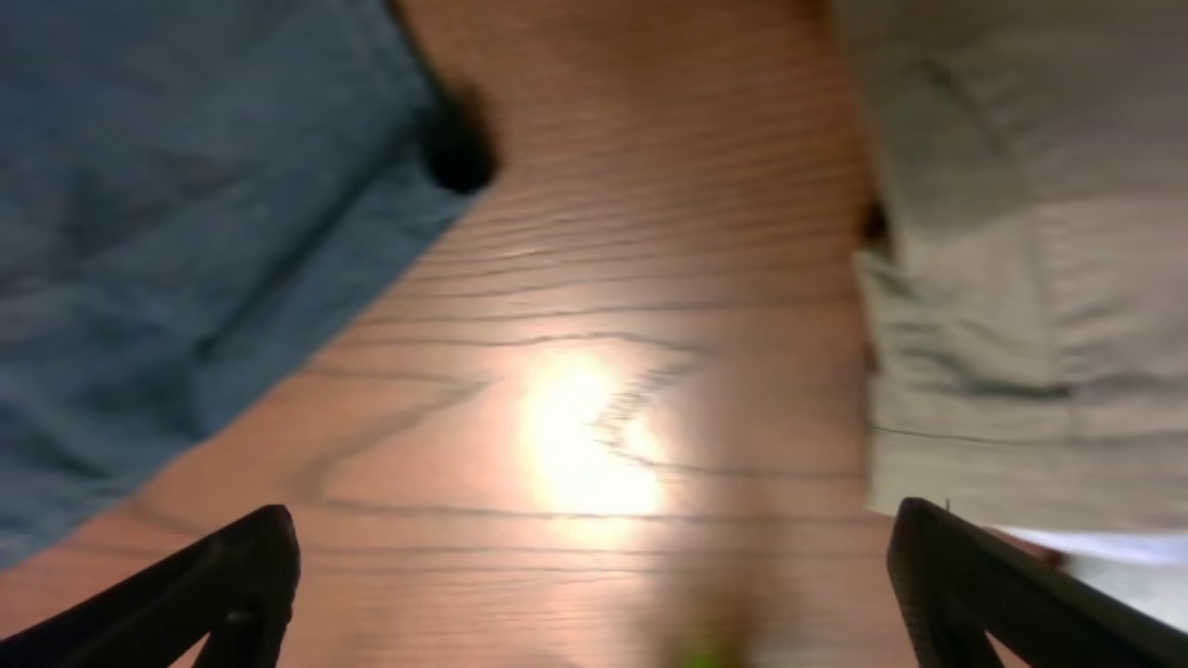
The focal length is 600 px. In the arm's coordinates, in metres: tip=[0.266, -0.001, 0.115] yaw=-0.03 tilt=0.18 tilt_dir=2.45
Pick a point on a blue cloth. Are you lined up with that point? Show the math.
Blue cloth: pixel (245, 158)
Where the gripper would land: (641, 319)
Error right in the image ≈ -0.144 m
Error up in the image ≈ 0.054 m
Image right, in the arm's axes = (cos(yaw), sin(yaw)) = (cos(-0.03), sin(-0.03)) = (1.000, -0.030)
Image up, in the arm's axes = (-sin(yaw), cos(yaw)) = (0.030, 1.000)
Move = error right · image right + error up · image up = -0.144 · (1.000, -0.030) + 0.054 · (0.030, 1.000) = (-0.142, 0.058) m
Target = tip + move = (0.266, -0.001) + (-0.142, 0.058) = (0.124, 0.057) m
Length of the move = √((-0.142)² + 0.058²) = 0.153 m
Lined up (within 0.02 m)? 0.153 ≥ 0.02, so no
